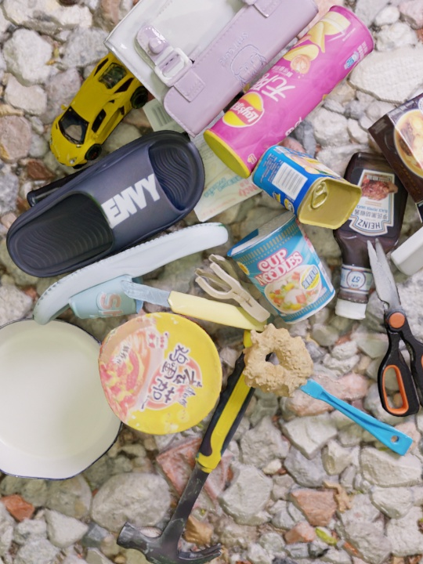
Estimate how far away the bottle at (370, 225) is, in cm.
85.7
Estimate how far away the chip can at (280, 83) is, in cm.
81.6
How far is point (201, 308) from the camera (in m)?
0.819
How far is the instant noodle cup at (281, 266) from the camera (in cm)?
84.4
